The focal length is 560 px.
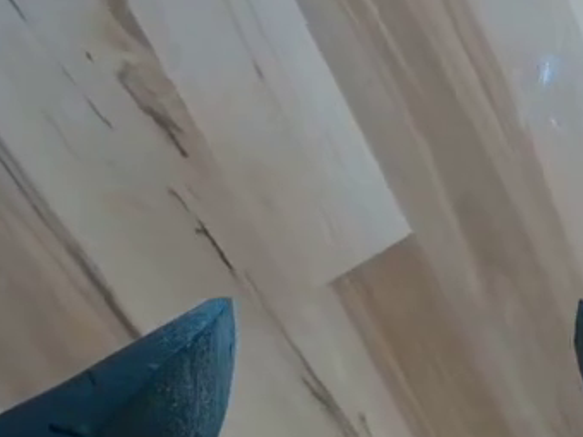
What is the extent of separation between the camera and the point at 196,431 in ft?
0.29

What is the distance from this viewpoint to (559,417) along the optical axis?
194mm

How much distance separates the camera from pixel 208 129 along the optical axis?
17.1 cm

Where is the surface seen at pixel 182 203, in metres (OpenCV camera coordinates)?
(-0.032, -0.005, 0.172)

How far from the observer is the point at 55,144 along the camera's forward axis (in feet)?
0.55

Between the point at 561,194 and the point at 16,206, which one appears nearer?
the point at 16,206

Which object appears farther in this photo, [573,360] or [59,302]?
[573,360]

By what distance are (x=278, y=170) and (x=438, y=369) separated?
87mm

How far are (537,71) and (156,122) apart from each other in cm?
12.6

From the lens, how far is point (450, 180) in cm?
18.2

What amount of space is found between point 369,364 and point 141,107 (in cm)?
10.7

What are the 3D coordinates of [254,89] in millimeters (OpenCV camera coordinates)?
(-10, -39, 172)

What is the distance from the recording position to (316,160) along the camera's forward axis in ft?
0.58

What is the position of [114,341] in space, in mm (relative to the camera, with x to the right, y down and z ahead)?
(-52, 37, 172)

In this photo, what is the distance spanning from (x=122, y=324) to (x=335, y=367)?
0.220 ft

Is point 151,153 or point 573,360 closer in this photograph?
point 151,153

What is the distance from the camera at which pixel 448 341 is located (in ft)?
0.61

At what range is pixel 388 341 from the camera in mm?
183

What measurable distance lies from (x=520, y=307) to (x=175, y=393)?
0.475ft

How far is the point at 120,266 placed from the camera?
0.560 ft
